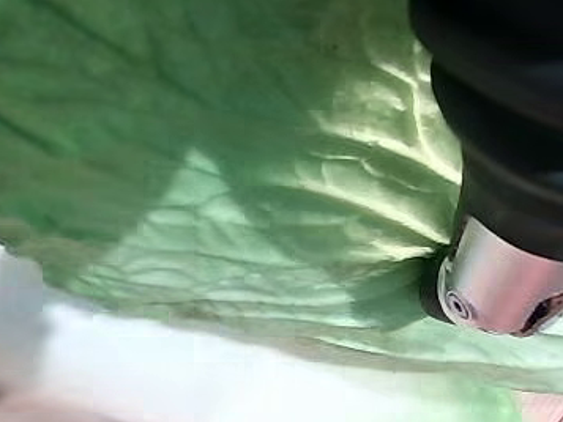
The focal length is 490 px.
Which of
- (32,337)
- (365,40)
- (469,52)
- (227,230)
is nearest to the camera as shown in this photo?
(469,52)

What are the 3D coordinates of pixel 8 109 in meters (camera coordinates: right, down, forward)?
(-0.053, -0.020, 0.101)

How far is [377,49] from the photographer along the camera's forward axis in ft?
0.283

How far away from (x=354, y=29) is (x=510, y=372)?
0.295ft

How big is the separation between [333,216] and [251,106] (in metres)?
0.030

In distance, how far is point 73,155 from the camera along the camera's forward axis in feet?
0.335

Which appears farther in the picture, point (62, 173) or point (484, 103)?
point (62, 173)

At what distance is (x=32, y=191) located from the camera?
10.7 centimetres

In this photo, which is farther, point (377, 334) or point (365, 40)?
point (377, 334)

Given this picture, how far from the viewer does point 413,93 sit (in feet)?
0.302

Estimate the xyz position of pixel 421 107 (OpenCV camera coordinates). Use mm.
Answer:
(27, -20, 94)

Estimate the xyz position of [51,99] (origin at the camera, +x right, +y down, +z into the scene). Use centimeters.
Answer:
(-4.4, -2.1, 9.8)

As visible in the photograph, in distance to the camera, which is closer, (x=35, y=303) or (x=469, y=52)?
(x=469, y=52)

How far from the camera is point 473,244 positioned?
0.086 m

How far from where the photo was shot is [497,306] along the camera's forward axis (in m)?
0.089

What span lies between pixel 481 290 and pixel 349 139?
0.123 ft

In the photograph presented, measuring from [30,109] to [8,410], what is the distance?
0.135m

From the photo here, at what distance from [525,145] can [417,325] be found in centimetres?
6.1

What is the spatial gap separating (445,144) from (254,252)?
49mm

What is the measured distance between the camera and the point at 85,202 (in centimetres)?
10.9

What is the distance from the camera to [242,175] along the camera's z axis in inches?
4.13

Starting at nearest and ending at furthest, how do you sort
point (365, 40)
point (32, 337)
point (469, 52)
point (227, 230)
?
1. point (469, 52)
2. point (365, 40)
3. point (227, 230)
4. point (32, 337)

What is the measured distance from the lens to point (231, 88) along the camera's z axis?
0.093 meters
